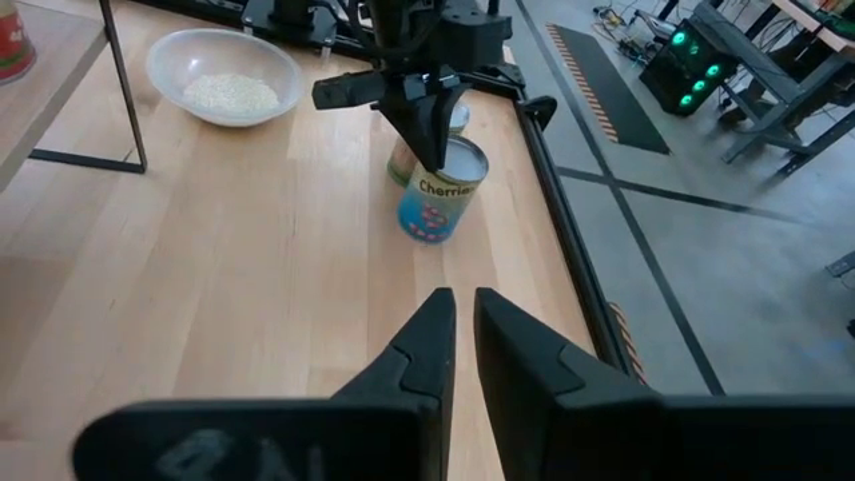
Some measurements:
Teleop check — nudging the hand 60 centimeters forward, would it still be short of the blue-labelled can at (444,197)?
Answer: no
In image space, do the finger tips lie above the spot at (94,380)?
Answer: yes
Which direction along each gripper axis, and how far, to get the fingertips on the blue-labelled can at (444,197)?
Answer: 0.6 centimeters right / 5.6 centimeters down / 32.2 centimeters forward
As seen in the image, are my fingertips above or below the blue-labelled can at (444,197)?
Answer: below
